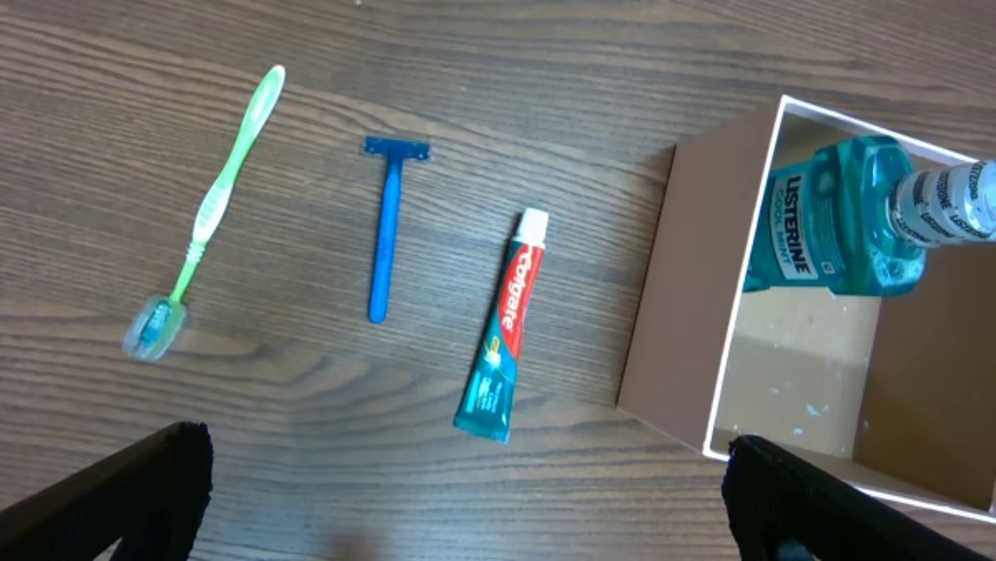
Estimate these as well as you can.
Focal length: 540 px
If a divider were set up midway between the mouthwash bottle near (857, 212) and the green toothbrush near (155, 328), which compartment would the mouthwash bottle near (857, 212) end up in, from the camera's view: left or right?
right
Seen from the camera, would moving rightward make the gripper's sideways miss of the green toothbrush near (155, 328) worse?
yes
